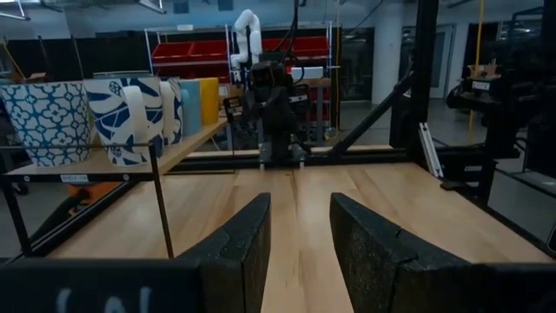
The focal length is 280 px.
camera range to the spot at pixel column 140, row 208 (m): 0.6
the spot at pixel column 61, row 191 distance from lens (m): 2.8
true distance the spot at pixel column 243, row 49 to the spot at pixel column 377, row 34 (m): 2.9
